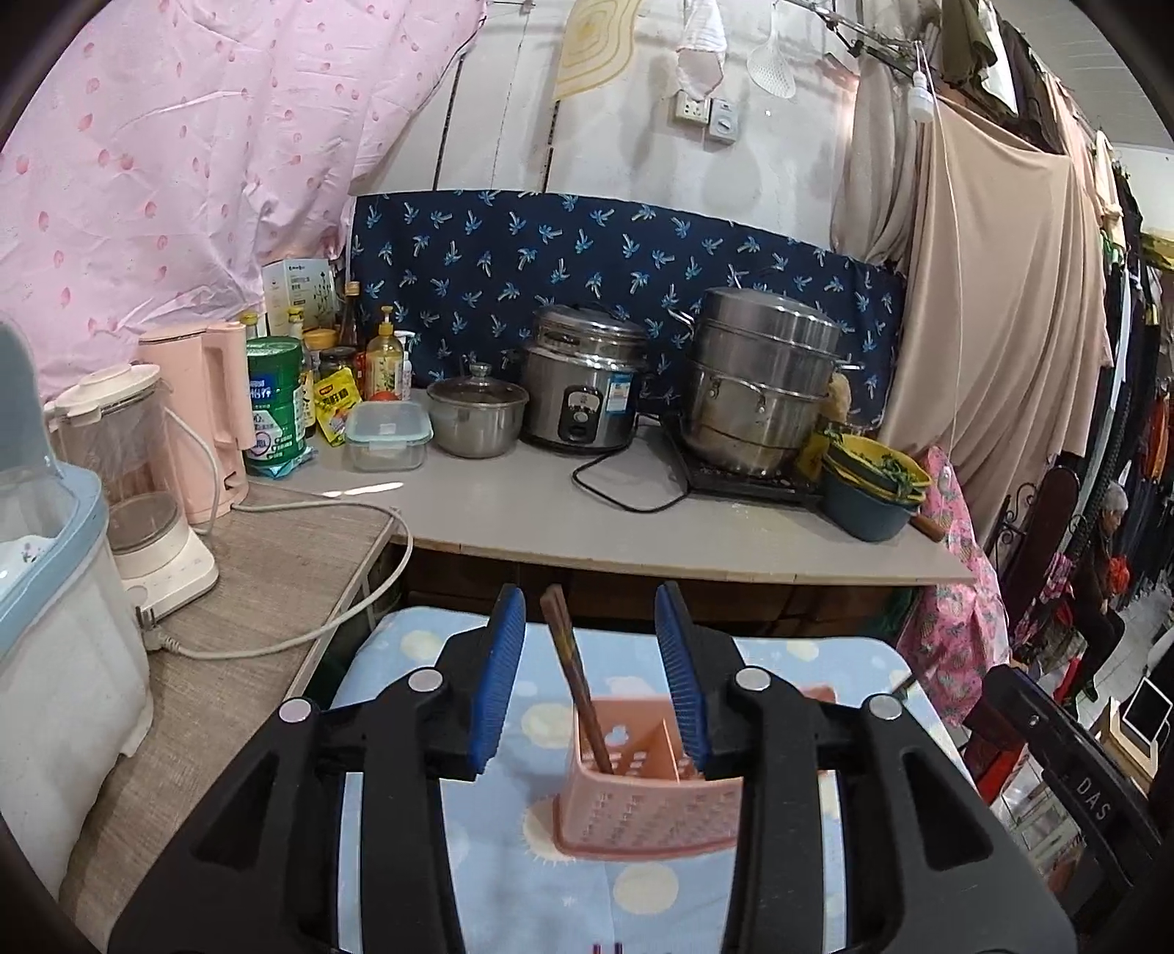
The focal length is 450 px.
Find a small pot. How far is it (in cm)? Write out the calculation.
Position in the image: (478, 415)
Opposite edges: (431, 420), (527, 402)
Size in the image = √((527 - 431)² + (420 - 402)²) = 98 px
True size ≈ 17.4 cm
Depth = focal length × true size / size in the image = 450 × 17.4 / 98 = 79.9 cm
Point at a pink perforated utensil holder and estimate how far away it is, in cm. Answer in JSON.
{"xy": [646, 797], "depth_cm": 20.6}
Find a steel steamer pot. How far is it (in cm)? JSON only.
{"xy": [764, 382], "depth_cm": 70.7}
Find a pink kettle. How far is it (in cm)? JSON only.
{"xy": [210, 423], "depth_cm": 39.9}
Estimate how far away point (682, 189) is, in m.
0.977
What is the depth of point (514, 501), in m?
0.677
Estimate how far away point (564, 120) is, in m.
0.884
